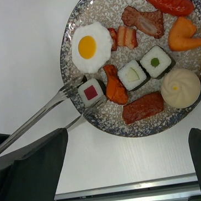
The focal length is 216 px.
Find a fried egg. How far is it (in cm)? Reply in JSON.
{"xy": [88, 46], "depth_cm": 37.2}
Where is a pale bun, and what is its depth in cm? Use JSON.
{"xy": [180, 87], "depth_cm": 30.2}
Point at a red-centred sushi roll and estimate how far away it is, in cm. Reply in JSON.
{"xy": [91, 92], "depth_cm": 36.9}
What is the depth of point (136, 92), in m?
0.368
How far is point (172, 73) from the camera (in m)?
0.315
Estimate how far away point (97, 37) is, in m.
0.362
